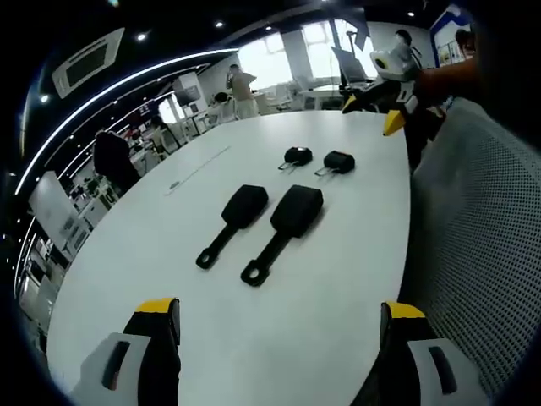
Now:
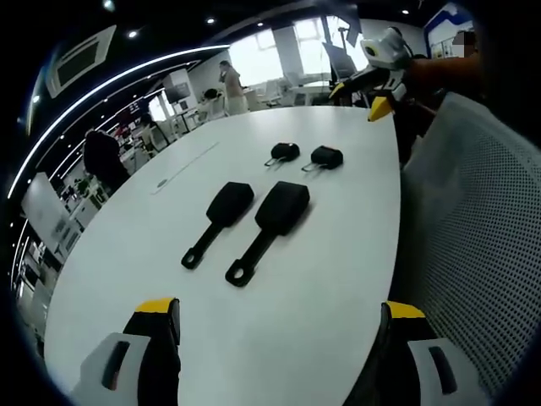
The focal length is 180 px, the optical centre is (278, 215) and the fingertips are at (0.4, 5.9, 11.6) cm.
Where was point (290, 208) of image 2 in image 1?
[304, 211]
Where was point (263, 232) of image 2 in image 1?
[278, 233]
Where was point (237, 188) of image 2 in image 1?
[252, 190]
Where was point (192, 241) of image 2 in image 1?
[206, 242]
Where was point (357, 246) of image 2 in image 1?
[369, 249]
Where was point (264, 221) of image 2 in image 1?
[279, 223]
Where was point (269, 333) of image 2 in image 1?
[283, 333]
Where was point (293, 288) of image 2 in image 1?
[308, 288]
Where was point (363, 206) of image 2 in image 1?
[375, 210]
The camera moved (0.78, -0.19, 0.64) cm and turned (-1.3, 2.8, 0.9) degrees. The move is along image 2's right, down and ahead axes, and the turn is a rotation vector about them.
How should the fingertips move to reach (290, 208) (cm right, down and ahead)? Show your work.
In image 1: (304, 211)
Lens distortion: small
Without the rotation = (304, 211) rotated by (1.3, -2.8, -0.9) degrees = (295, 207)
Disparity in x = 295 - 290 = 5 px, too small to triangulate
Estimated depth ≈ 22.6 cm
Right of the camera = (x - centre x) × depth / focal length = (290 - 278) × 22.6 / 180 = 1.5 cm
Down from the camera = (y - centre y) × depth / focal length = (208 - 215) × 22.6 / 180 = -0.9 cm
From the fingertips = (right, down, depth) - fingertips = (1.5, -0.9, 22.6) - (0.4, 5.9, 11.6) = (1.1, -6.8, 11.0) cm
Would closing now pinch that exact spot? no
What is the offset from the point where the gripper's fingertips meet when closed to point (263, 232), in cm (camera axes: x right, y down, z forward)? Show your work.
In image 1: (278, 233)
Lens distortion: small
Without the rotation = (278, 233) rotated by (1.3, -2.8, -0.9) degrees = (269, 229)
Disparity in x = 269 - 263 = 6 px, too small to triangulate
Estimated depth ≈ 23.6 cm
Right of the camera = (x - centre x) × depth / focal length = (263 - 278) × 23.6 / 180 = -2.0 cm
Down from the camera = (y - centre y) × depth / focal length = (232 - 215) × 23.6 / 180 = 2.2 cm
From the fingertips = (right, down, depth) - fingertips = (-2.0, 2.2, 23.6) - (0.4, 5.9, 11.6) = (-2.4, -3.7, 12.0) cm
Would closing now pinch that exact spot? no
